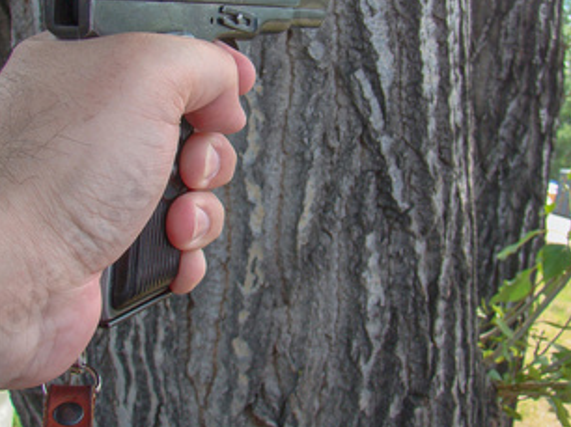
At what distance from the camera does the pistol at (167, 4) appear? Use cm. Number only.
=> 30.2
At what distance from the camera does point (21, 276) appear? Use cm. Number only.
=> 27.1
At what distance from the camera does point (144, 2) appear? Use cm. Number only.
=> 29.2
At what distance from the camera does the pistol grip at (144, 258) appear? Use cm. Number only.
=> 31.5
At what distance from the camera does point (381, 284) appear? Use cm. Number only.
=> 37.4
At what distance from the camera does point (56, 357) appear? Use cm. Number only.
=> 29.4
